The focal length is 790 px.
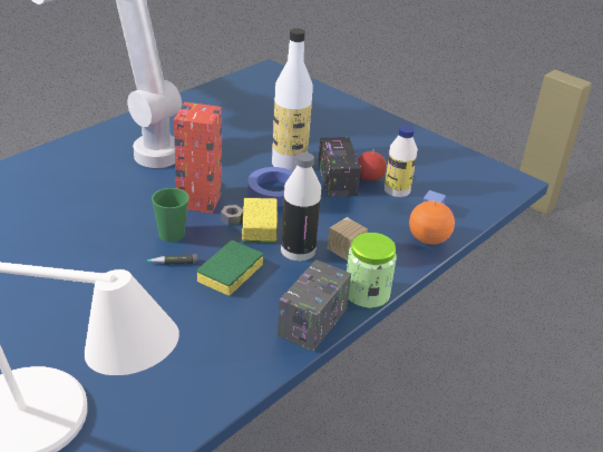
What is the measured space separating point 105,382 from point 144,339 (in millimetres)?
337

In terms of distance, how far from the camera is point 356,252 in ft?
4.245

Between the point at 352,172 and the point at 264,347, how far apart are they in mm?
479

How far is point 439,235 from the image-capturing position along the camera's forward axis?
146.2 cm

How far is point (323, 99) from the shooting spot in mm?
1973

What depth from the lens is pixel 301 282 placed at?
1267mm

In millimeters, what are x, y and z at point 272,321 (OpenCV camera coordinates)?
(-48, 157, 1304)

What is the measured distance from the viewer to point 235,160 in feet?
5.604

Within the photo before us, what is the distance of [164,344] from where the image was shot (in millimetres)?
892

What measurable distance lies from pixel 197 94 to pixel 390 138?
0.496 metres

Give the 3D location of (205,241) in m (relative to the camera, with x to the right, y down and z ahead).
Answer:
(-0.178, 0.028, 1.469)

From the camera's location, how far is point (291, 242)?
1418 millimetres

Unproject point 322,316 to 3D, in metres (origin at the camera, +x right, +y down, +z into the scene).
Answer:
(0.033, 0.142, 1.234)

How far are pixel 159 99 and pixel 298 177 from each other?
1.328ft

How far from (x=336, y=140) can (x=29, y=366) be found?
0.786 metres

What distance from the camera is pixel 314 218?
139.7cm

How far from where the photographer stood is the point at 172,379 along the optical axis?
118.7 cm
